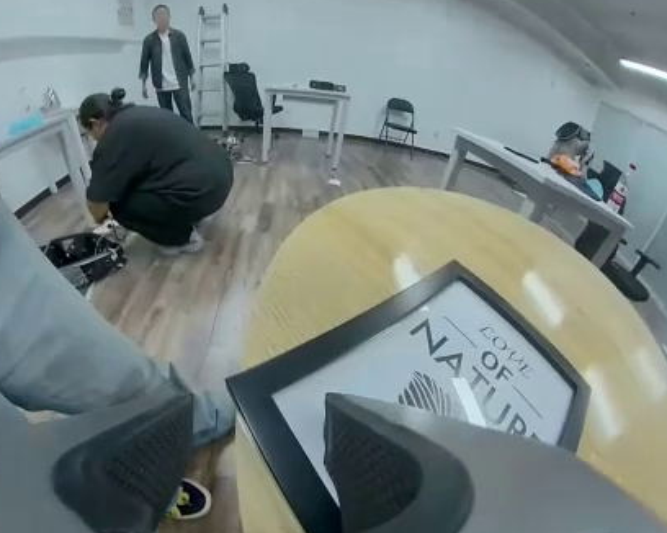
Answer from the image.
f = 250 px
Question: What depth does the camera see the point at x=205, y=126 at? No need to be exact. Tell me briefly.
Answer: About 3.3 meters.

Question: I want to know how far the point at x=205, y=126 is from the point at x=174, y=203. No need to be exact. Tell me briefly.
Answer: ~3.5 meters

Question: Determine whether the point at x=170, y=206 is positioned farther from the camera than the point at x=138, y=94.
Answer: no

